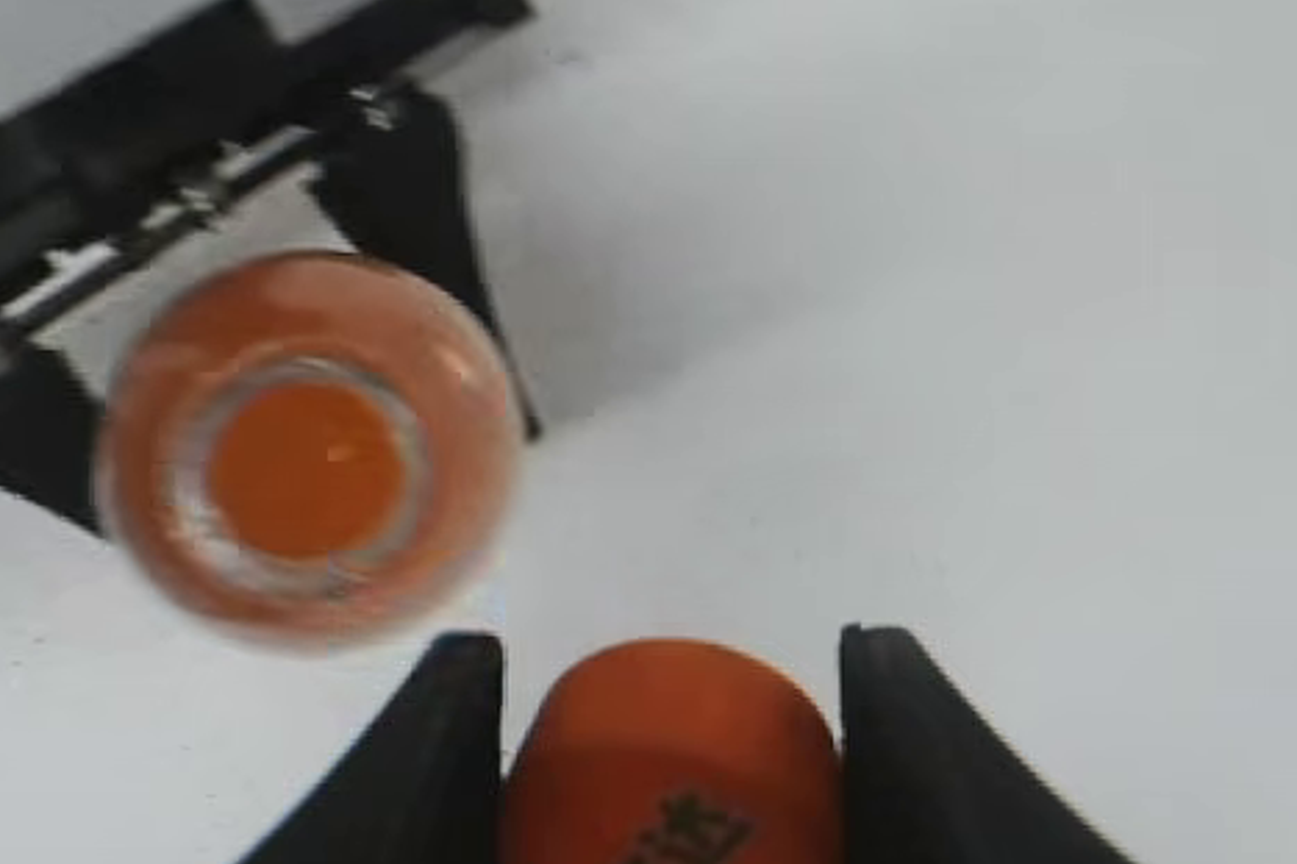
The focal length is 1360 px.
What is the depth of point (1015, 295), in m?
0.421
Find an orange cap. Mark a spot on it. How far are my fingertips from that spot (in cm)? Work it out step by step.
Where the fingertips would meet: pixel (676, 740), depth ≈ 12.1 cm
Orange cap: pixel (676, 818), depth ≈ 10.5 cm
Forward = object depth - fingertip depth = 10.5 - 12.1 = -1.6 cm
Right of the fingertips ≈ 0.0 cm
Down from the fingertips ≈ 0.3 cm
Straight-line distance = √(forward² + right² + down²) = √((-1.6)² + 0.0² + 0.3²) = 1.6 cm
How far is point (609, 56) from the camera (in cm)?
38.8
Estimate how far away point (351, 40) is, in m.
0.244
